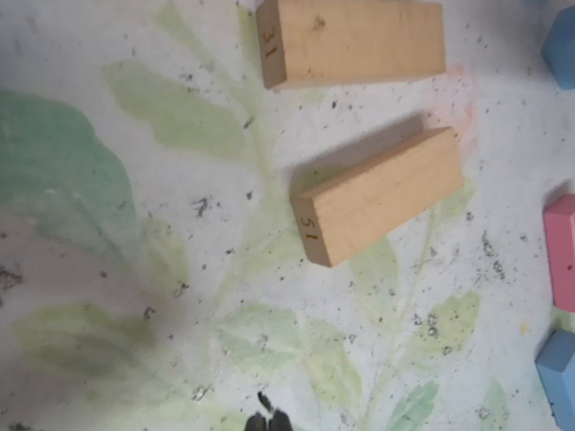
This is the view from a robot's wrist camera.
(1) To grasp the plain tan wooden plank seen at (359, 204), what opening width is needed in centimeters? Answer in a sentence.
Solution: I'd put it at 2.7 cm.
